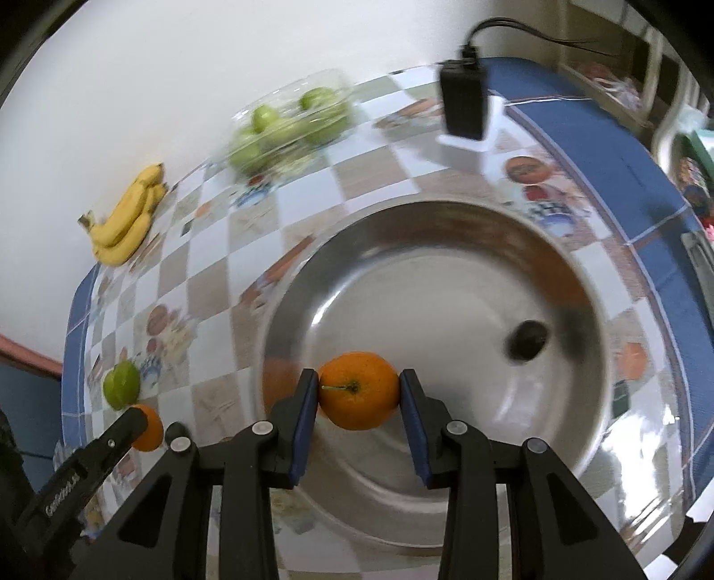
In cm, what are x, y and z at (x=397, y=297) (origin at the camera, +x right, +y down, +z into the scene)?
(3.0, -0.7, 19.6)

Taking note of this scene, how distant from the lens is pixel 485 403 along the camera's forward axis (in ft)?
0.51

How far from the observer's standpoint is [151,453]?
0.22 metres

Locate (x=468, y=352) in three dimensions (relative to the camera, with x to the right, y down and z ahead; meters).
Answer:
(0.075, 0.030, 0.170)

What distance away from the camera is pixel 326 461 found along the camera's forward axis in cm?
16.6

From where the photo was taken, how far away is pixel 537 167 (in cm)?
19.7

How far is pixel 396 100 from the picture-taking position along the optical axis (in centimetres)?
28.4

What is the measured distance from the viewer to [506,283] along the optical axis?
0.569 ft

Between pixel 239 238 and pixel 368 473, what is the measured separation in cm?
25.3

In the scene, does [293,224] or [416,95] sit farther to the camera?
[416,95]

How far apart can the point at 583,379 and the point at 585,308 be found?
4.5 cm

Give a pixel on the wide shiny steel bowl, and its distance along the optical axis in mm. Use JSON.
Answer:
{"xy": [446, 232], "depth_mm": 189}

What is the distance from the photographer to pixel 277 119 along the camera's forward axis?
0.927ft

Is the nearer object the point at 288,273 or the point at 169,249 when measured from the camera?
the point at 288,273

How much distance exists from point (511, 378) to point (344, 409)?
11.6 centimetres

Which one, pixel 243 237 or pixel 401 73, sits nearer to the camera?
pixel 243 237

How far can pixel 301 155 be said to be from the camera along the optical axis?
0.946 feet

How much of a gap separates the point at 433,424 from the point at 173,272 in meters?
0.34
